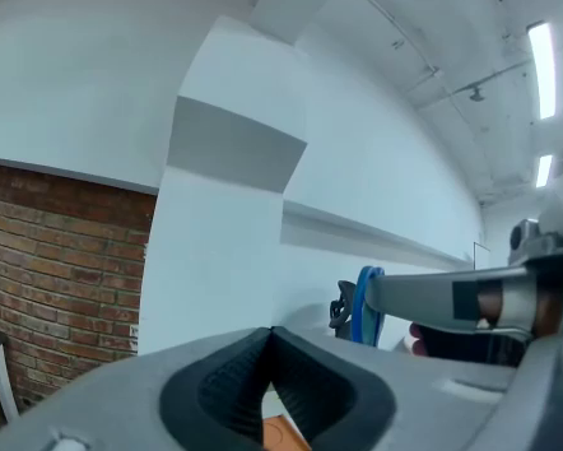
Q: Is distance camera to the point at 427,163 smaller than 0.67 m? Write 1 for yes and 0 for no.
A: 0
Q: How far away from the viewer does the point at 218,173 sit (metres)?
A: Close to 0.594 m.
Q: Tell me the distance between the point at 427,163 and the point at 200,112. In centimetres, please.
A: Close to 198.4 cm.
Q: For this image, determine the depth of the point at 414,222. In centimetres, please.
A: Its depth is about 123.7 cm.
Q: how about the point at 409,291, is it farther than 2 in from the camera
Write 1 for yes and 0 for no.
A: 1
